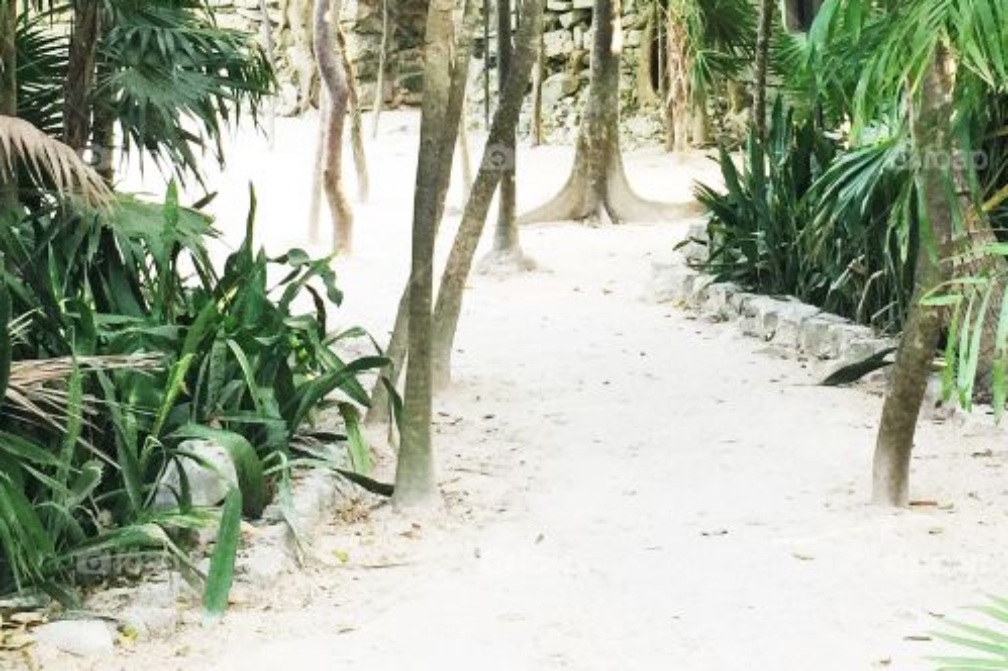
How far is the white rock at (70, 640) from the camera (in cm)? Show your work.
Endpoints: (33, 631), (117, 640)
Real size ≈ 19.0 cm
Apparent size = √((117 − 33)² + (640 − 631)²) = 84 px
Focal length ≈ 1810 px
Distance = focal length × real size ÷ apparent size = 1810 × 19.0 ÷ 84 = 409.4 cm
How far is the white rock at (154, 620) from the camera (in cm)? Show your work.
Endpoints: (121, 617), (181, 617)
Real size ≈ 14.2 cm
Apparent size = 181 − 121 = 60 px
Distance = focal length × real size ÷ apparent size = 1810 × 14.2 ÷ 60 = 428.4 cm
